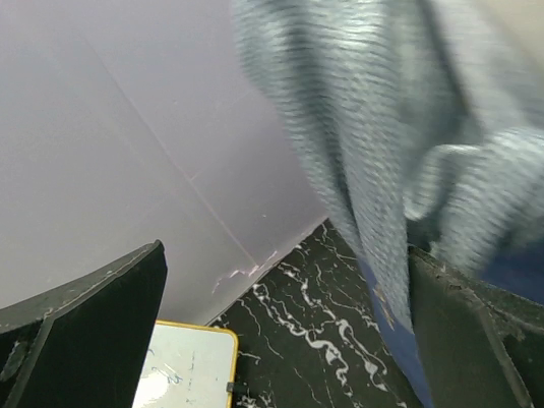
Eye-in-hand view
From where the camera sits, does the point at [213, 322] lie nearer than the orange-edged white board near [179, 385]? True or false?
false
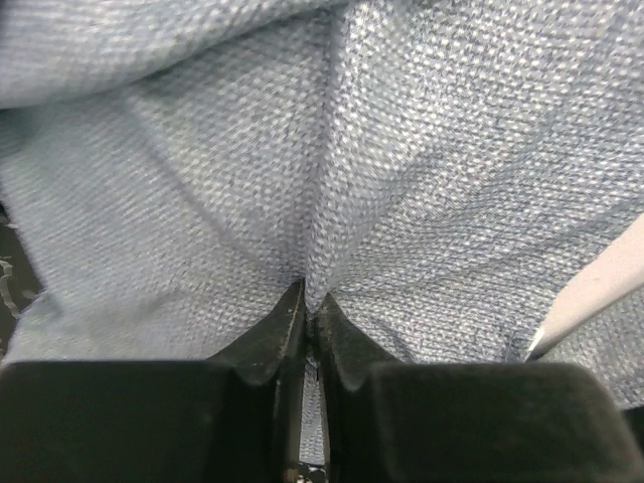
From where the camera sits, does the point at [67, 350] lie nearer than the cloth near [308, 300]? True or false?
false
